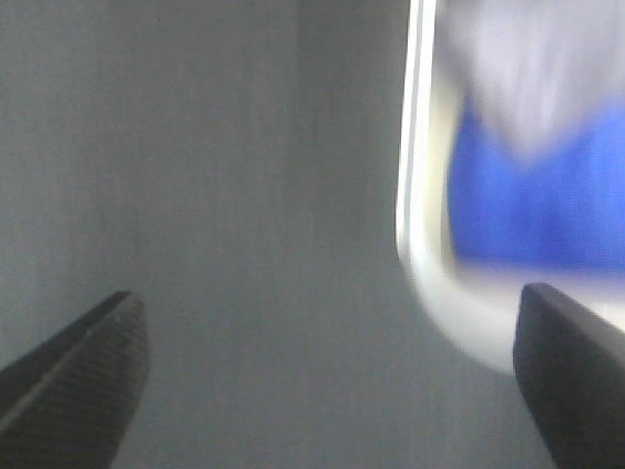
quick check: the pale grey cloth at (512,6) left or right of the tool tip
Right!
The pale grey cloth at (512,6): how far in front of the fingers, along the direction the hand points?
That'd be 297mm.
